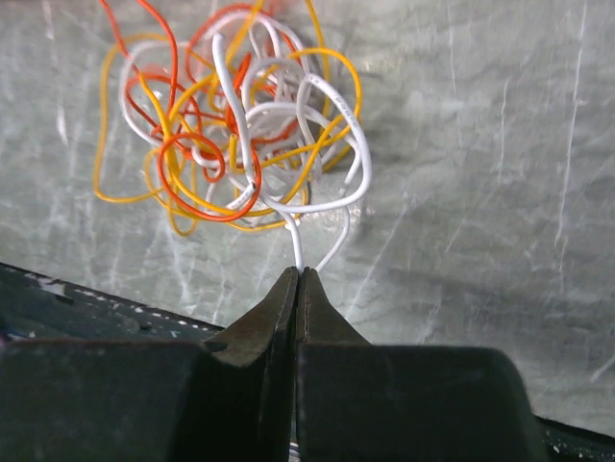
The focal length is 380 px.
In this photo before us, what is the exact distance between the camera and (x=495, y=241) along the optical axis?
6.11 inches

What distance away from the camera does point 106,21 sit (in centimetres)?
21.3

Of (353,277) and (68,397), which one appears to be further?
(353,277)

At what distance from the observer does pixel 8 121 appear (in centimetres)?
27.1

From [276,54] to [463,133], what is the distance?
0.288ft

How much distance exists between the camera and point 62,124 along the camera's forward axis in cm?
24.8

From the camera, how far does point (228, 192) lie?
20.5 cm

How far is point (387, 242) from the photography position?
0.17 meters

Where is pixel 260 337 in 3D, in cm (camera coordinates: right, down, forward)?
(-1.2, 2.3, 8.1)

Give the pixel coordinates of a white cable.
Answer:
(296, 241)

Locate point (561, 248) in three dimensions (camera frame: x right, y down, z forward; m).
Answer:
(0.096, 0.008, 0.146)

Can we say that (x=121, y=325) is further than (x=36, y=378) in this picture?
Yes

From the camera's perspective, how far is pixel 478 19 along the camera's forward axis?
0.459 ft

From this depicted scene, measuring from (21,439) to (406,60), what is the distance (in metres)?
0.16

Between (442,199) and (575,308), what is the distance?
2.64 inches

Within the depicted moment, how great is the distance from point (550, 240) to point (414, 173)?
5.9 cm

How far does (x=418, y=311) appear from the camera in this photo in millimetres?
176

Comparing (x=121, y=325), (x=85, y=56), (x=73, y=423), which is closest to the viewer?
(x=73, y=423)
